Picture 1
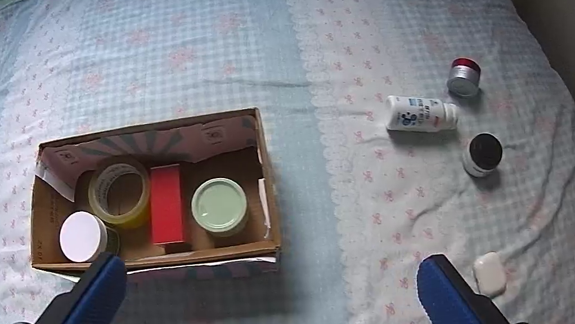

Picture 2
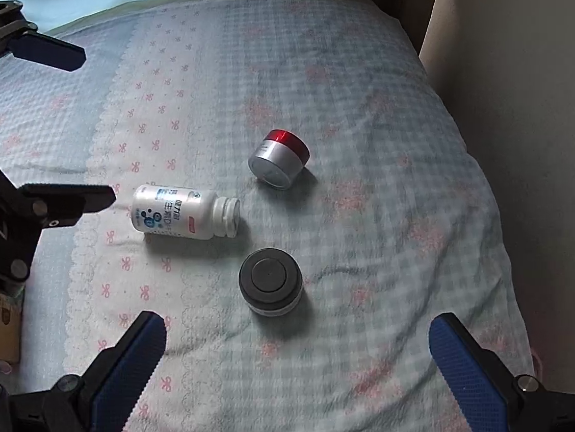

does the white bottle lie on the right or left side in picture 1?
right

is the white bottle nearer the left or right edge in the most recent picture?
left

